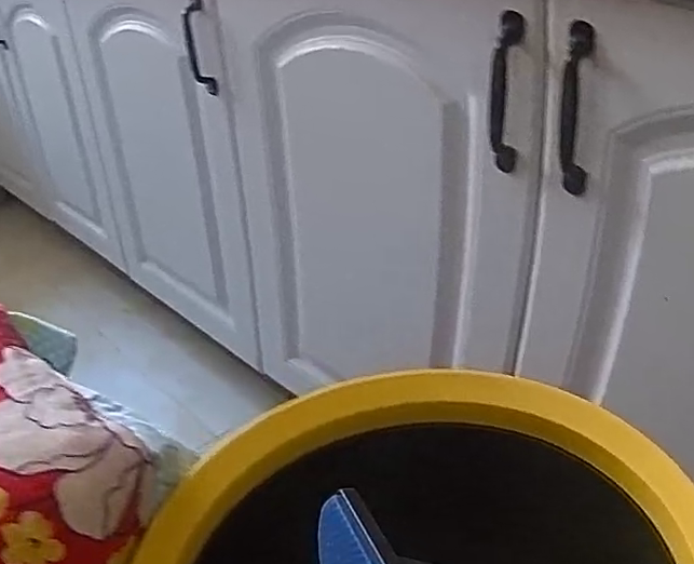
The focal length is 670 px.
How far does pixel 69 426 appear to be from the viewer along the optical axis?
0.256m

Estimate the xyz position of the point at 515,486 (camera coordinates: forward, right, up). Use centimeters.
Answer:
(34.6, 9.8, -10.7)

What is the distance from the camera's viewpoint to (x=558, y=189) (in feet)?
1.642

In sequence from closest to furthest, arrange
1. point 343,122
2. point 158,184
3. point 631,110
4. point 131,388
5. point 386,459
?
1. point 386,459
2. point 631,110
3. point 343,122
4. point 158,184
5. point 131,388

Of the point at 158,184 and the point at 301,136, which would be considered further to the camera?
the point at 158,184

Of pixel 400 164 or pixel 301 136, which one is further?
pixel 301 136

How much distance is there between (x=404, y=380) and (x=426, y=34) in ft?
1.015

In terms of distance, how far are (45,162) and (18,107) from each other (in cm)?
14.0

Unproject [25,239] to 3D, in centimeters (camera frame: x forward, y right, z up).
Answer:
(154.4, -81.0, 11.9)

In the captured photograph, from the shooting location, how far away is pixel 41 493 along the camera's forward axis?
22.6cm

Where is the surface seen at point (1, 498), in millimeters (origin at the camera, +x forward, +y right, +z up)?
(217, -128, -83)

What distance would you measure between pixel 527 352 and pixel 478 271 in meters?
0.085

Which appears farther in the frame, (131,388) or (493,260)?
(131,388)

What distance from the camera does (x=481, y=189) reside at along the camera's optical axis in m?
0.560

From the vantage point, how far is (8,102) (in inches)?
51.76

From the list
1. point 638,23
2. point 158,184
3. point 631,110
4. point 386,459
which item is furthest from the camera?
point 158,184

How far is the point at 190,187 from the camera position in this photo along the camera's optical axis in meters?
0.911

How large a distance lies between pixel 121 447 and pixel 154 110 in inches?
28.48

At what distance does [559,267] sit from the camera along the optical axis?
53.3cm

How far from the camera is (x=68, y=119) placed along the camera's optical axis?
111.7cm

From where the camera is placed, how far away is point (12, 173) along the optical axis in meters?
1.518

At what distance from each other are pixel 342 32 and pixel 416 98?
0.312ft

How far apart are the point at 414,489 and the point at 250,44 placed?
1.666ft
